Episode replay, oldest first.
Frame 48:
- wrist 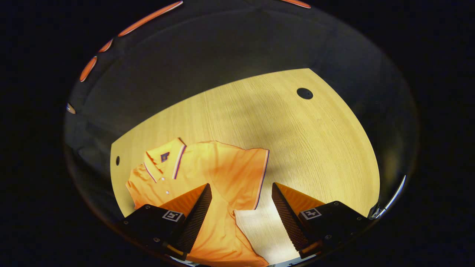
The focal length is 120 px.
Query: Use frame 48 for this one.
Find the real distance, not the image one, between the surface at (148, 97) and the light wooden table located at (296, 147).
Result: 45.7 centimetres.
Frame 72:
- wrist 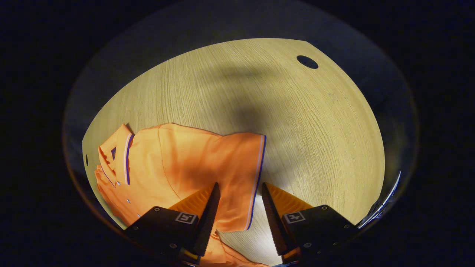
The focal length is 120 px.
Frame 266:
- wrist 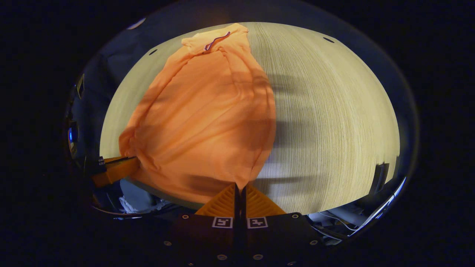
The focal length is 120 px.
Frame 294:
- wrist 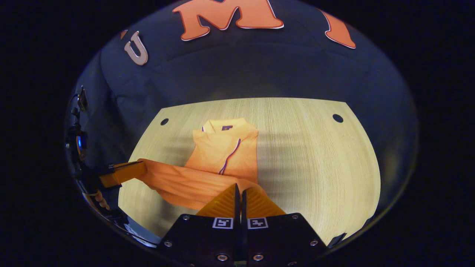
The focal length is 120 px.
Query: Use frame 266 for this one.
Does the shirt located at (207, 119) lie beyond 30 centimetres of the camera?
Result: No.
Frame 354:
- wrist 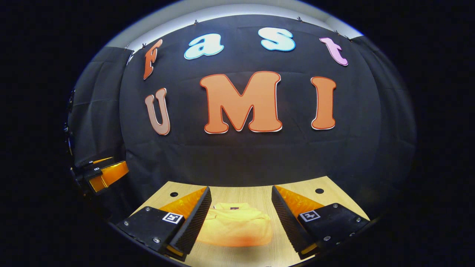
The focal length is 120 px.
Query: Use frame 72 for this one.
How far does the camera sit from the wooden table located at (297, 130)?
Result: 14.8 centimetres.
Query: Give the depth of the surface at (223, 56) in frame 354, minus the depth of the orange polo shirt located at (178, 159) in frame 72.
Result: 28.9 centimetres.
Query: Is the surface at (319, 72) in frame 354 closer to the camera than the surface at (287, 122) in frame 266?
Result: No.
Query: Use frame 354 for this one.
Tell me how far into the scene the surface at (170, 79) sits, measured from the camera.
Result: 48.9 centimetres.
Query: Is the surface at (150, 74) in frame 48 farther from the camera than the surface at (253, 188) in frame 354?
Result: No.
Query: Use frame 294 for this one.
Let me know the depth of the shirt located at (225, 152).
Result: 36.4 centimetres.
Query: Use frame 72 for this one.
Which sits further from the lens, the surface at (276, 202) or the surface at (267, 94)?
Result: The surface at (267, 94).
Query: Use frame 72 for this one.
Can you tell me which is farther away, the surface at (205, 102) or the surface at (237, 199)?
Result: The surface at (205, 102).
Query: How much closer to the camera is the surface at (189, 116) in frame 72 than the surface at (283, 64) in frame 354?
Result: 25.6 centimetres.
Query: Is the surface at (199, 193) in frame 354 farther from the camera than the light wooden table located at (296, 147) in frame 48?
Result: No.
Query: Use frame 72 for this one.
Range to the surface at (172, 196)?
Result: 12.9 centimetres.
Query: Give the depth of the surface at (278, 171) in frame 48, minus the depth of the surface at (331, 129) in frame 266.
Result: 9.6 centimetres.
